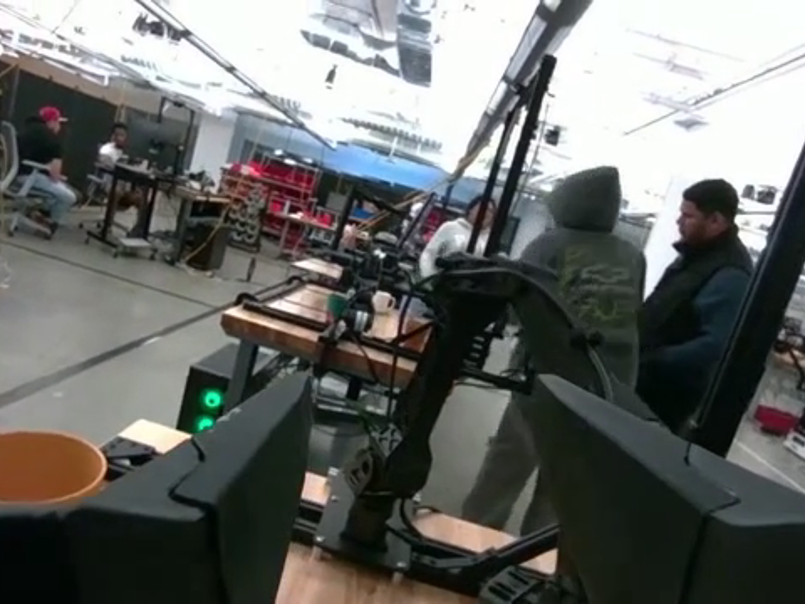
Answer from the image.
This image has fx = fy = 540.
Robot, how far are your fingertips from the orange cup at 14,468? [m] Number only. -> 0.324
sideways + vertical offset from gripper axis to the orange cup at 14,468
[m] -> left by 0.231, down by 0.147
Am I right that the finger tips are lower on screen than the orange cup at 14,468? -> no
